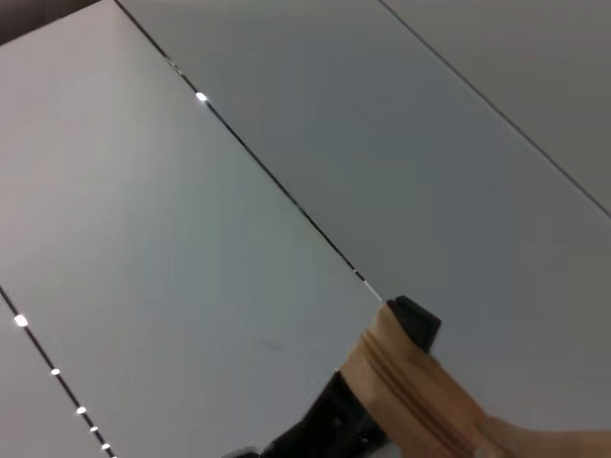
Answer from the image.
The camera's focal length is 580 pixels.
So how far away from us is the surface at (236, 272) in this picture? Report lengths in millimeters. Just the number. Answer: 829
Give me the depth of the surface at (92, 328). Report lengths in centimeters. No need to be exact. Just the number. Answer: 77
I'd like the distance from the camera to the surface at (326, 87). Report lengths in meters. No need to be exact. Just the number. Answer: 0.67
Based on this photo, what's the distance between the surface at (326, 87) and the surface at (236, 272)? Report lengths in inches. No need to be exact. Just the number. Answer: 12
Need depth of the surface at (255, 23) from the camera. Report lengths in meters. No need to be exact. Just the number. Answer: 0.71
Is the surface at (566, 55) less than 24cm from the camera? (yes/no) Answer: No
